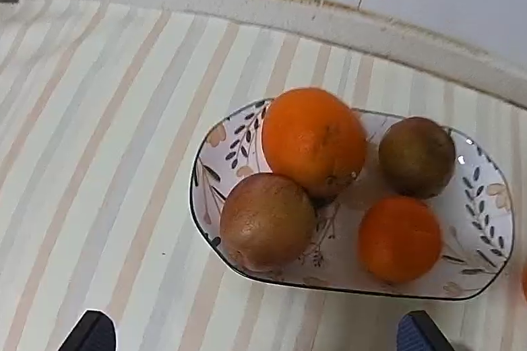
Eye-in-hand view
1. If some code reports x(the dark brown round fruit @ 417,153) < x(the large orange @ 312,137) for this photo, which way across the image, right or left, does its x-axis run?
Left
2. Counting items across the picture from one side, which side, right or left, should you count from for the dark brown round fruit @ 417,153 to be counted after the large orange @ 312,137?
Left
